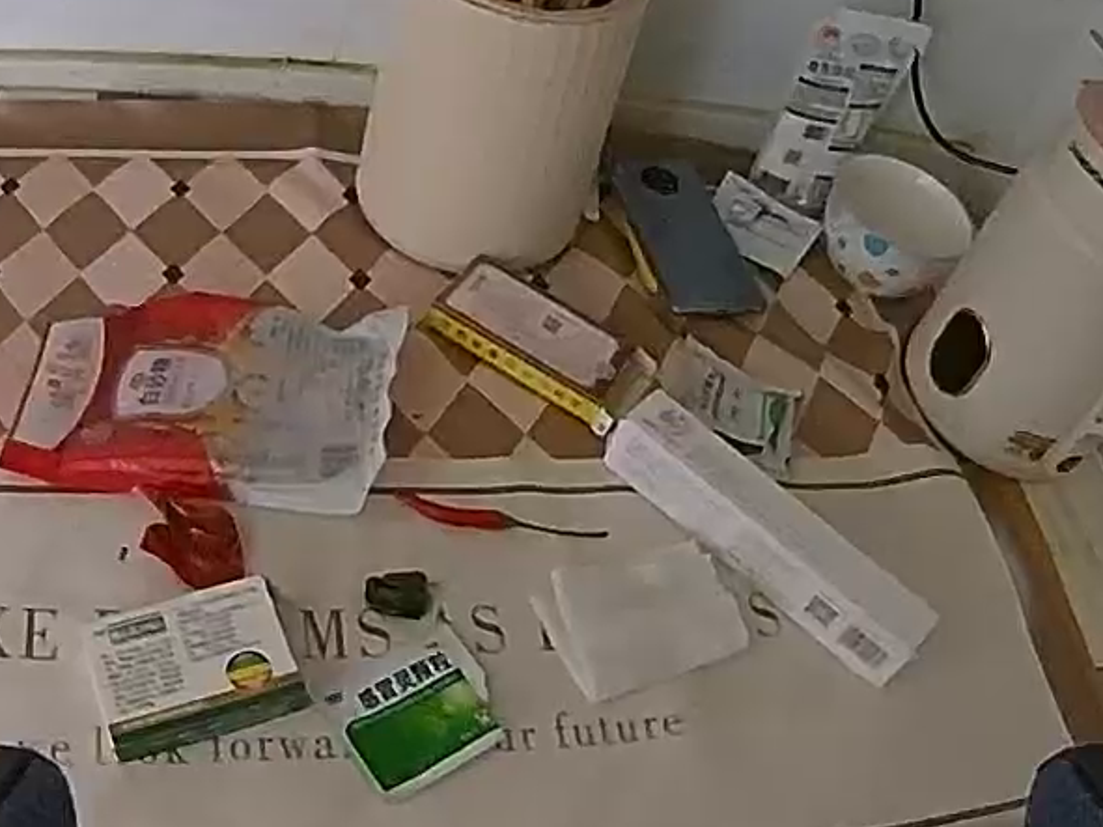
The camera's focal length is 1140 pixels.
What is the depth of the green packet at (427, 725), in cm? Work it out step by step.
True size ~ 5.9 cm
Edge pixels: (385, 667), (456, 765)
Size in the image = sqrt((456 - 385)**2 + (765 - 667)**2) = 121 px
Distance from the camera = focal length * true size / size in the image = 1140 * 5.9 / 121 = 55.6 cm
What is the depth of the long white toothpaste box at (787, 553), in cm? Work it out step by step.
True size ~ 20.3 cm
Edge pixels: (624, 420), (912, 655)
Size in the image = sqrt((912 - 624)**2 + (655 - 420)**2) = 372 px
Distance from the camera = focal length * true size / size in the image = 1140 * 20.3 / 372 = 62.2 cm
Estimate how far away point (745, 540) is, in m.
0.606
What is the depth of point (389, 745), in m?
0.513
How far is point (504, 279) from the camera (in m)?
0.712
